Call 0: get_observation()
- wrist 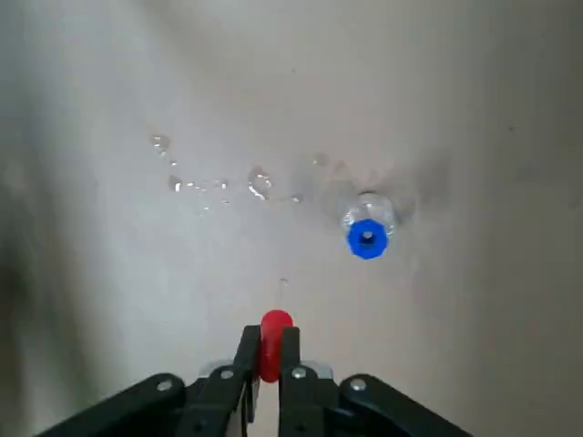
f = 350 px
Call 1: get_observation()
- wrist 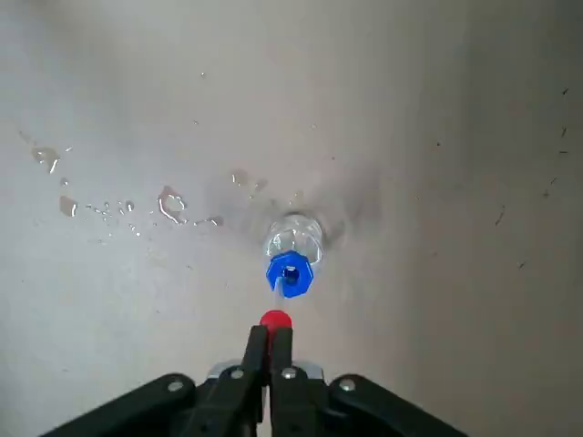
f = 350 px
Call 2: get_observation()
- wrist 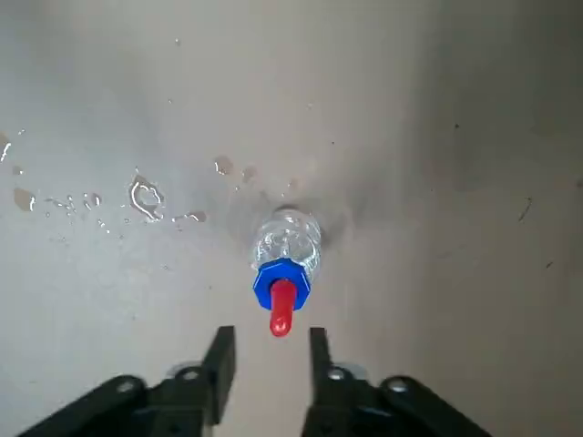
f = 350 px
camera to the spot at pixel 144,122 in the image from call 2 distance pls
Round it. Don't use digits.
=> Thirty centimetres.
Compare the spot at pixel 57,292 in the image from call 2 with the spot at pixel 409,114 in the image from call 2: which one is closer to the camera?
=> The spot at pixel 409,114 in the image from call 2.
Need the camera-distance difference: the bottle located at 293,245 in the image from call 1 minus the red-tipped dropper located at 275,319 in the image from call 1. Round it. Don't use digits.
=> Thirteen centimetres.
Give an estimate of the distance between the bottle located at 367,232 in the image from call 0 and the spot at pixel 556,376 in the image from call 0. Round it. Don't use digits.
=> Twenty-nine centimetres.
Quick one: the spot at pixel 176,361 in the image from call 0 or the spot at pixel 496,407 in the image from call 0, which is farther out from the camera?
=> The spot at pixel 176,361 in the image from call 0.
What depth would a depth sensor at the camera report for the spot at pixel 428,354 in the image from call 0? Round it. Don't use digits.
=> Forty-three centimetres.
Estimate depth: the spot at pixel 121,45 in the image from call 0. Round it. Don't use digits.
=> Forty-four centimetres.
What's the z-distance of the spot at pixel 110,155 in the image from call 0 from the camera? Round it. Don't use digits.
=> Forty-eight centimetres.
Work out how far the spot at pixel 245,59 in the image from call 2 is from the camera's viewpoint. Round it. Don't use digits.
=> Twenty-nine centimetres.
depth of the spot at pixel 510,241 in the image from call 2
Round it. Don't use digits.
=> Thirty-one centimetres.
